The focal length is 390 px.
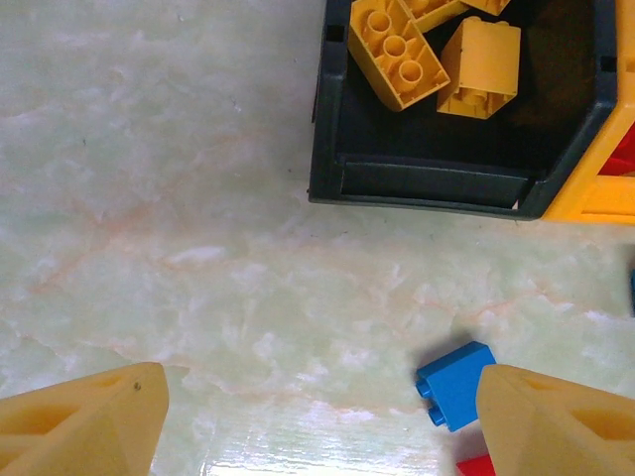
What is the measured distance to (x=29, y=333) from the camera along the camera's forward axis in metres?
0.203

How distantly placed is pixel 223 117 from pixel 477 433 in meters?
0.229

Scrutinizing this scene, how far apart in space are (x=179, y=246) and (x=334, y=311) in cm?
9.3

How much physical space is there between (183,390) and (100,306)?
0.063 m

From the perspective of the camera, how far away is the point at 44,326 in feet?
0.669

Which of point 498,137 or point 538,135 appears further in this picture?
point 498,137

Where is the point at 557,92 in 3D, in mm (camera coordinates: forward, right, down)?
(179, 111, -67)

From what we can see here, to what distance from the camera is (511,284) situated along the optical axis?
0.741 feet

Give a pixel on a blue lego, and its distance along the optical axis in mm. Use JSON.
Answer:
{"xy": [455, 385], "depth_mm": 202}

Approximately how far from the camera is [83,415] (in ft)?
0.216

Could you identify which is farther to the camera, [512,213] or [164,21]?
[164,21]

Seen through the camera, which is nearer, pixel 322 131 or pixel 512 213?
pixel 322 131

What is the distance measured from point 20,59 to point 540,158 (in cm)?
28.3

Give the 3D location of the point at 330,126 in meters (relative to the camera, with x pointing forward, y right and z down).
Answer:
(0.163, 0.006, -0.047)

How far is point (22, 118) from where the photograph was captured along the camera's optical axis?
0.701 ft

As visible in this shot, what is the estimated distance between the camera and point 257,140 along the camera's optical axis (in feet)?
0.731

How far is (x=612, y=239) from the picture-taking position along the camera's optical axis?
233mm

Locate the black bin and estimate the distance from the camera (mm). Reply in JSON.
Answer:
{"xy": [427, 182], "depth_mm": 188}

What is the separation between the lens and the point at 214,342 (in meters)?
0.210
